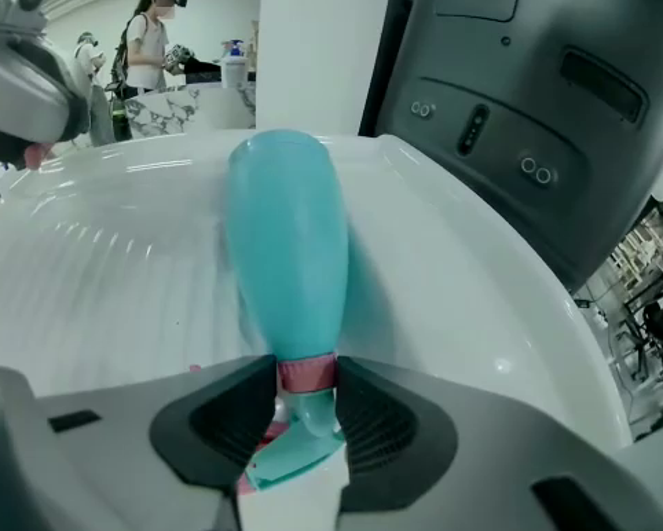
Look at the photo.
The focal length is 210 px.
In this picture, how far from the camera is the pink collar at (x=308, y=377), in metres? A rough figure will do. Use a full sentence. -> From the viewpoint of this photo, the pink collar at (x=308, y=377) is 0.11 m away.
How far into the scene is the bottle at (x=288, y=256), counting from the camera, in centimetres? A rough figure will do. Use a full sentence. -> Relative to the camera, the bottle at (x=288, y=256) sits at a depth of 11 cm.
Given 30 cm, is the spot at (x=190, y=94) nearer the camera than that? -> No
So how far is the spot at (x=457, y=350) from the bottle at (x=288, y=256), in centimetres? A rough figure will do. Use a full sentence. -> The spot at (x=457, y=350) and the bottle at (x=288, y=256) sit about 10 cm from each other.
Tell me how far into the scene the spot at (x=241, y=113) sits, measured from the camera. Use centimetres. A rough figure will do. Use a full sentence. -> The range from the camera to the spot at (x=241, y=113) is 55 cm.
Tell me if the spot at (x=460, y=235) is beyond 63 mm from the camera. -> Yes
